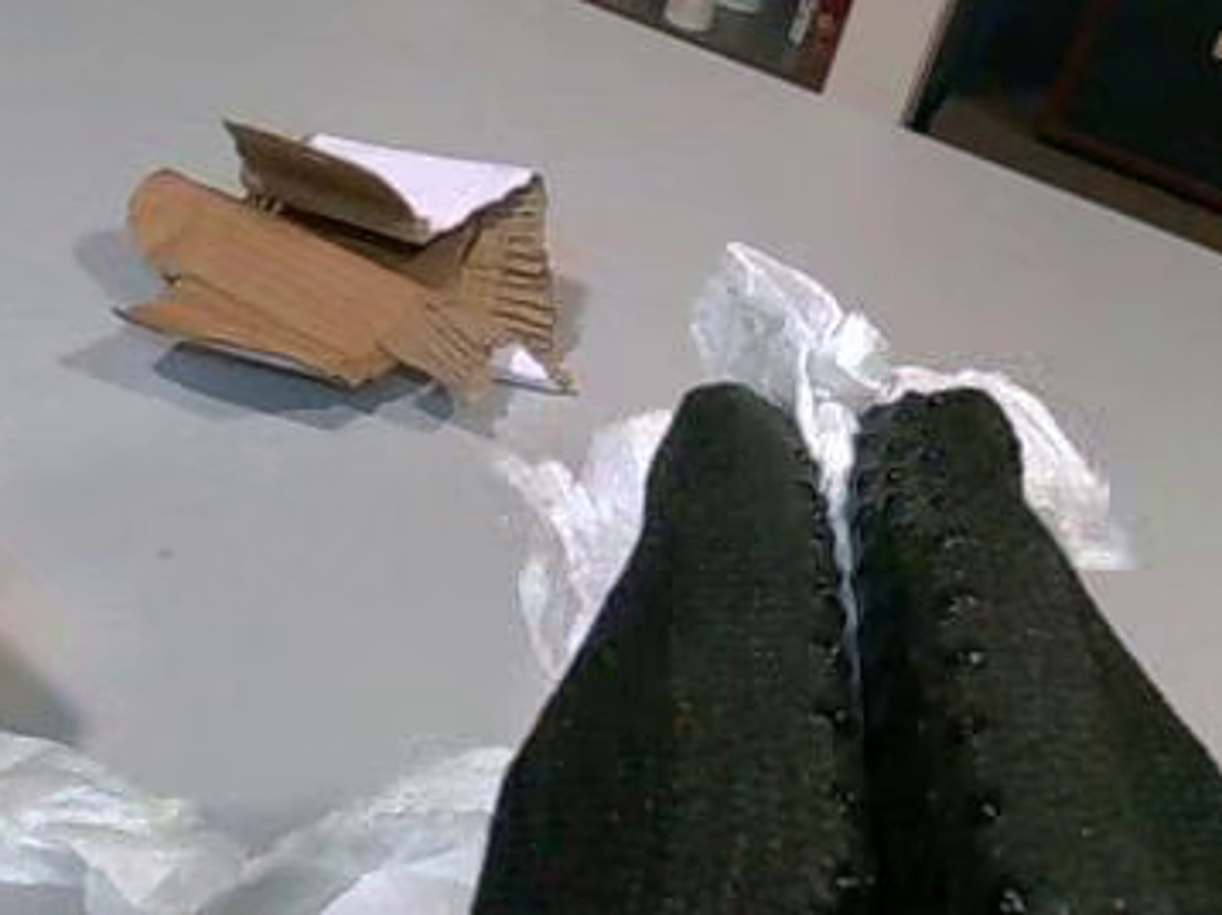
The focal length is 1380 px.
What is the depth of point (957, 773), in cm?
6.2
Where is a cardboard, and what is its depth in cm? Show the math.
Position in the image: (366, 264)
Endpoints: (133, 232), (552, 292)
Span in pixels = sqrt((552 - 133)**2 + (292 - 232)**2) = 423 px
Actual span ~ 10.1 cm
Depth = focal length * actual span / span in pixels = 1380 * 10.1 / 423 = 33.0 cm
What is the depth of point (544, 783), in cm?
6.4
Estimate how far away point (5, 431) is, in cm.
27.1
